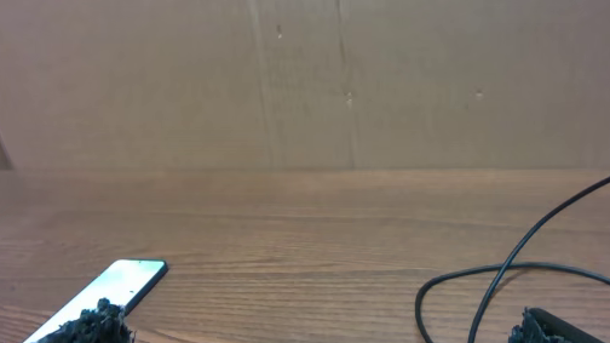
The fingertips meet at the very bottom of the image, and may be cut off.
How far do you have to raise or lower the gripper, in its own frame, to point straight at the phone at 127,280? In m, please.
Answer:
down by 0.206 m
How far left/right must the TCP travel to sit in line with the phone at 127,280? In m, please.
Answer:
left by 0.224 m
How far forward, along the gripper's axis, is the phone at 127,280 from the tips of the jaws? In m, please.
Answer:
approximately 0.274 m
